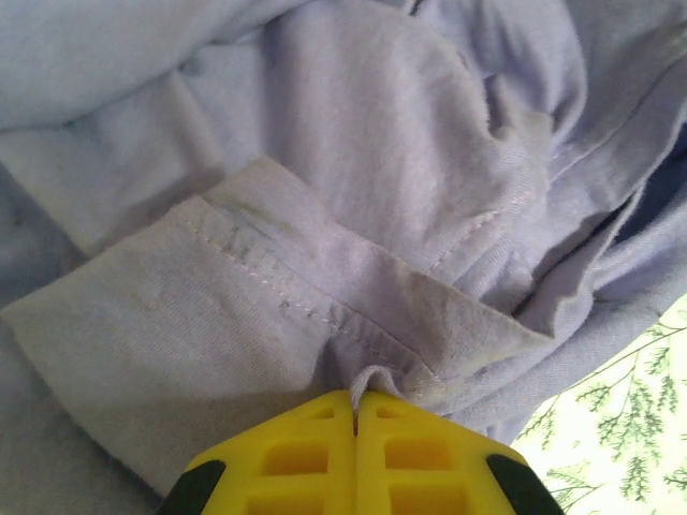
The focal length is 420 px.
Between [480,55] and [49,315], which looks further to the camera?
[480,55]

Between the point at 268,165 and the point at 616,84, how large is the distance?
118 mm

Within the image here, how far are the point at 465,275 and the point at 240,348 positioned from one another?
0.189 ft

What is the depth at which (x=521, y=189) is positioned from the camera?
105 millimetres

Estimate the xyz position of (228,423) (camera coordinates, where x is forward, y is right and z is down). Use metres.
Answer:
(0.092, -0.026, 0.037)

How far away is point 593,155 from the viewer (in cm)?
13.3

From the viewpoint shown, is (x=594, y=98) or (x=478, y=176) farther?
(x=594, y=98)

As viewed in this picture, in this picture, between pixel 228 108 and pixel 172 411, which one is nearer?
pixel 172 411

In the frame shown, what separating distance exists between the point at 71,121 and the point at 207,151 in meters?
0.038

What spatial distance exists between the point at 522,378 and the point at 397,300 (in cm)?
5.0

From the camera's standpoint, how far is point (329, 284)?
0.097 m

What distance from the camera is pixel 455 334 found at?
94 mm

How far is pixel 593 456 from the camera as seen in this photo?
17.2 centimetres

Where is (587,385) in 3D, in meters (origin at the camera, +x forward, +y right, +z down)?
(0.179, 0.104, 0.055)

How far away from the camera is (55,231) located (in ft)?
0.352

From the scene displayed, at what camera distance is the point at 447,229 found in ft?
0.341

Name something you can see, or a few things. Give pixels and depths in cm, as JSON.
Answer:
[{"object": "stitched hem", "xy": [322, 311], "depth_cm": 9.6}]

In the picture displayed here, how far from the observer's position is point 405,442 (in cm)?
7.1
